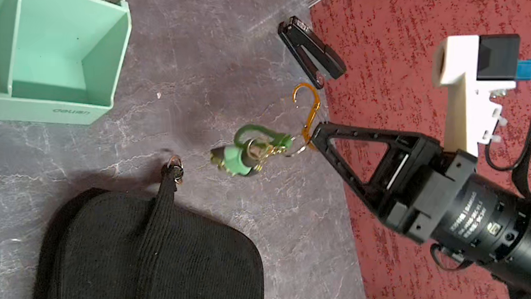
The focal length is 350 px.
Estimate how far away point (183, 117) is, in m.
0.43
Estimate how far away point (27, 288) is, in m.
0.28
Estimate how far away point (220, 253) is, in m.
0.39
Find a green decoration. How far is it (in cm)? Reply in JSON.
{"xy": [245, 156], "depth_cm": 30.5}
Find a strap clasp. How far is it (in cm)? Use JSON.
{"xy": [176, 166], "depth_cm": 39.3}
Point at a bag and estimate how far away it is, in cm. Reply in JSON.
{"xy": [145, 292], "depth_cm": 28.8}
